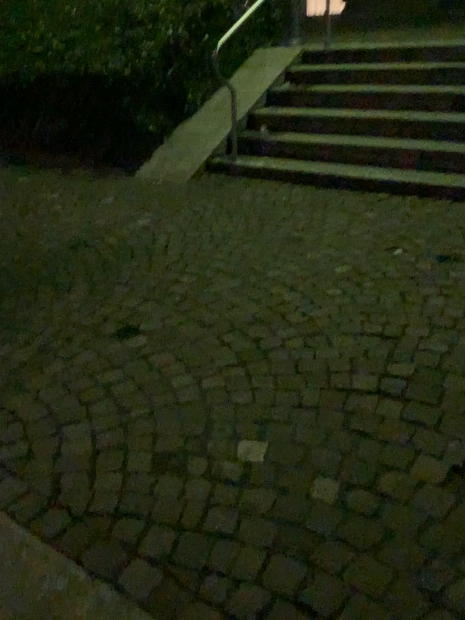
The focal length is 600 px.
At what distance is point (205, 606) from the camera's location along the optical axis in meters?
1.38

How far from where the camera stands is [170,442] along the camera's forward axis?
74.9 inches

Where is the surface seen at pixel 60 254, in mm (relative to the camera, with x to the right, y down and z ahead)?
(-1032, -331, 3571)

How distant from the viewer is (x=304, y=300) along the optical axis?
280 cm

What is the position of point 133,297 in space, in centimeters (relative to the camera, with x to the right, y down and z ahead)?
(-48, -6, 291)

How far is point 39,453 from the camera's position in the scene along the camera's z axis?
1.87 m

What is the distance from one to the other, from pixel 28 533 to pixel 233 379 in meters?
0.90

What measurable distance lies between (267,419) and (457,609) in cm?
79

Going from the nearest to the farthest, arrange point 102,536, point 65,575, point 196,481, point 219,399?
1. point 65,575
2. point 102,536
3. point 196,481
4. point 219,399

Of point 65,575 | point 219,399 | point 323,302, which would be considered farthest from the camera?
point 323,302

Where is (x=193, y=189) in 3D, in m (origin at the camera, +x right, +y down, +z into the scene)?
(-0.31, -0.95, 4.68)

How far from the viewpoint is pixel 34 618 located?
1360 millimetres

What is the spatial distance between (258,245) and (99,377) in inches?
55.9

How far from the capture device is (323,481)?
1.73 m

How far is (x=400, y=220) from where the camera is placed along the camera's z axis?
363 cm

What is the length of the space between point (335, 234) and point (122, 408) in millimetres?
1912

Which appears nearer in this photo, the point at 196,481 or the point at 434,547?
the point at 434,547

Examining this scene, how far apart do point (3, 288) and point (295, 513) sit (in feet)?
6.98

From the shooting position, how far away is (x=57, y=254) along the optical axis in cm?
357

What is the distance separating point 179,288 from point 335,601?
1.83 m

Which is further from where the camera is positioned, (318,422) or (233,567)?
(318,422)

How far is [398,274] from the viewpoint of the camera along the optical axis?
118 inches
